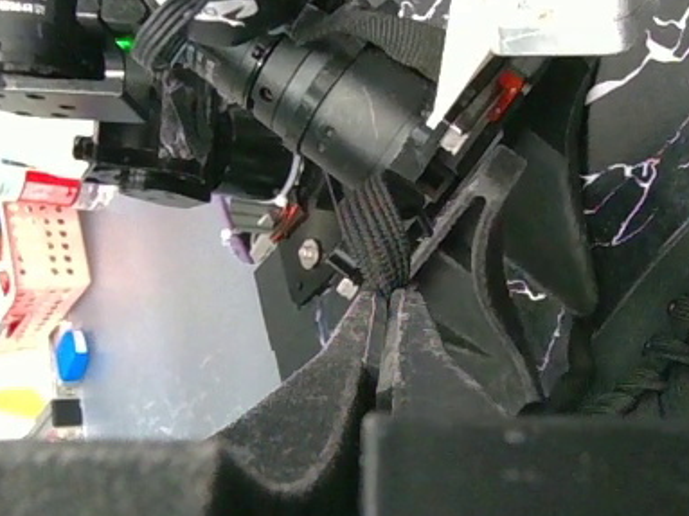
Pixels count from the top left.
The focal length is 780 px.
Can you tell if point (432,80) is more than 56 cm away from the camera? no
